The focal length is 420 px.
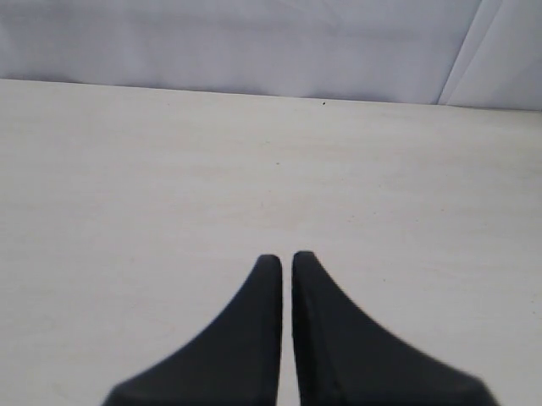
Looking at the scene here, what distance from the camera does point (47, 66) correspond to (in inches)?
26.88

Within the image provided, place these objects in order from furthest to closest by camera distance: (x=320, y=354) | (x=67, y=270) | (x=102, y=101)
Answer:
(x=102, y=101)
(x=67, y=270)
(x=320, y=354)

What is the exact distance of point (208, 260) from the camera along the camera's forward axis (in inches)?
15.00

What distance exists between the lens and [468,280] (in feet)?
1.267

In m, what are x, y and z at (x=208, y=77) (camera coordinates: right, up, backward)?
(-0.102, 0.180, -0.692)

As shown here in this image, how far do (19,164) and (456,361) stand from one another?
48.1 cm

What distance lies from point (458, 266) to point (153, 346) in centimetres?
28.4

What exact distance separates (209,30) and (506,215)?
0.485 metres

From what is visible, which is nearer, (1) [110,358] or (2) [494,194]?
(1) [110,358]

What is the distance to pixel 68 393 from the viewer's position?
0.896 ft

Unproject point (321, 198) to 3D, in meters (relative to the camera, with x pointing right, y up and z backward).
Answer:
(0.058, -0.014, -0.474)

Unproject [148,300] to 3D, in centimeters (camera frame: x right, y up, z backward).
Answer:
(-9.8, -9.2, -33.9)

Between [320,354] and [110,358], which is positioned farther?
[110,358]

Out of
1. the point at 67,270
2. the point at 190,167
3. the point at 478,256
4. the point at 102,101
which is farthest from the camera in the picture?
the point at 102,101

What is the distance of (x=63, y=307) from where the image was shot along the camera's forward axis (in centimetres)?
32.6

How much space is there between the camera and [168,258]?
1.240 feet

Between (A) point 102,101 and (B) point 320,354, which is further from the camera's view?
(A) point 102,101

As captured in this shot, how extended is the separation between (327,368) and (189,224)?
36.9 centimetres

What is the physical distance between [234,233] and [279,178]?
0.372 feet

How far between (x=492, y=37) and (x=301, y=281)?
2.295 feet

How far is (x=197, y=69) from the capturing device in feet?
2.246

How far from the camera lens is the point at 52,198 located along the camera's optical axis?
435 millimetres

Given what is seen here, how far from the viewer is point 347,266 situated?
0.388 m
